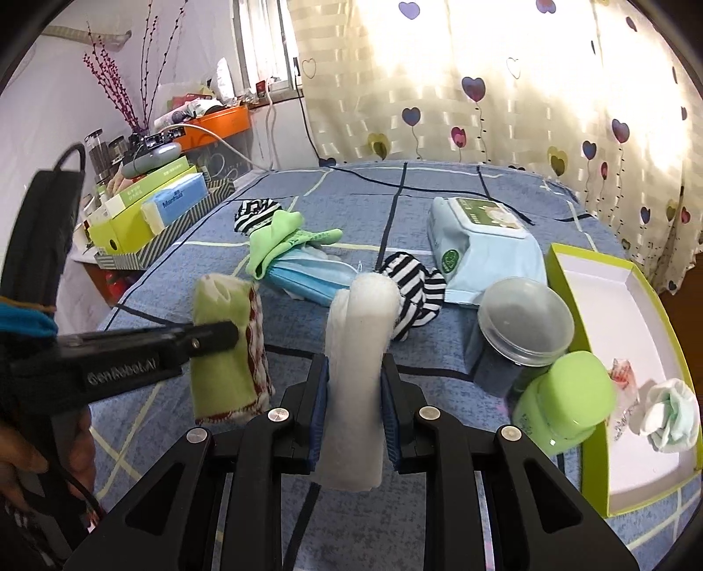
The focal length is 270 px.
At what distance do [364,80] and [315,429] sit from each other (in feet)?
2.080

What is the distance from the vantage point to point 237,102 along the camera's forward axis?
55.8 cm

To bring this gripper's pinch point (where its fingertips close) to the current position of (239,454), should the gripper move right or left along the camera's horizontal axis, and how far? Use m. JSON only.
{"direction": "left", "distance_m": 0.031}

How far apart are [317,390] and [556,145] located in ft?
2.396

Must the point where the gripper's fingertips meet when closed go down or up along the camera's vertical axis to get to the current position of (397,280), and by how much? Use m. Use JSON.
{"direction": "up", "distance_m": 0.047}

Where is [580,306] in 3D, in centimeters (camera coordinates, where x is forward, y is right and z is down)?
(20.7, 24.3, 1.2)

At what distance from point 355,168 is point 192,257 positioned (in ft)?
1.279

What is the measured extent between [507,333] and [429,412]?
0.299ft

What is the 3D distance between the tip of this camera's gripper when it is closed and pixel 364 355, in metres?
0.022

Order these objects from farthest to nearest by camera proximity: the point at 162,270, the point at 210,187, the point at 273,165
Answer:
the point at 273,165, the point at 210,187, the point at 162,270

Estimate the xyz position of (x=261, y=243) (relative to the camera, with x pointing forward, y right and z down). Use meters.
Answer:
(0.228, -0.078, -0.046)

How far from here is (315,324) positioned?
235 millimetres

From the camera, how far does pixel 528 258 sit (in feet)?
0.628

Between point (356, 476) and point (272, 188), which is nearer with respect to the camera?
point (356, 476)

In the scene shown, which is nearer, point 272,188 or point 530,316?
point 530,316

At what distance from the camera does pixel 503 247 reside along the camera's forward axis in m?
0.195

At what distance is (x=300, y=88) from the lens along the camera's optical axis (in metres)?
0.561

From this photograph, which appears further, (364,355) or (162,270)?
(162,270)

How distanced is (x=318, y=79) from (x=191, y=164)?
363mm

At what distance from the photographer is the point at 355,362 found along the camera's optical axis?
109 mm

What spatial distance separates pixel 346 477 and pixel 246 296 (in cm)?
13.4

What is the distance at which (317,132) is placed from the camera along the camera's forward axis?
1.874 ft

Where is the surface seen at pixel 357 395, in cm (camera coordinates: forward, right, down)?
(10.4, 0.3, 4.0)

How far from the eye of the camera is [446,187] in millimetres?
450

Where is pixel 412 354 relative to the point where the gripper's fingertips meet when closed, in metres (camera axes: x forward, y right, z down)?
(0.071, 0.047, 0.009)

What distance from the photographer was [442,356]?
0.195 meters

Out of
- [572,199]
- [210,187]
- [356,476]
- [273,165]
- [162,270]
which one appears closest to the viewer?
[356,476]
